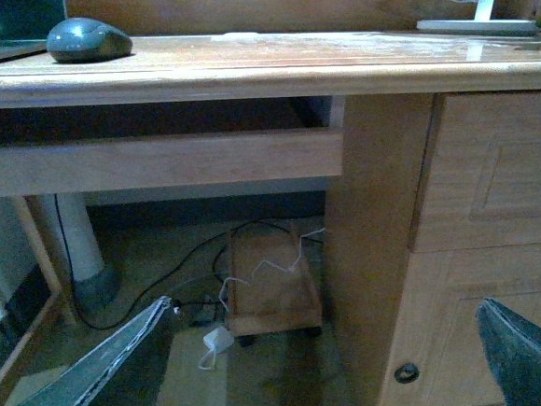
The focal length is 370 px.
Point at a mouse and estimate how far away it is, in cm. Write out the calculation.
Location: (90, 40)
Edge pixels: (47, 40), (131, 40)
Size in pixels = 131 − 47 = 84 px
True size ≈ 8.5 cm
Distance = focal length × true size ÷ size in pixels = 370 × 8.5 ÷ 84 = 37.4 cm
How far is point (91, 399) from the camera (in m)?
0.066
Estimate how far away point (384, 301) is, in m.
0.594
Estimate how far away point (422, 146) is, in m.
0.422
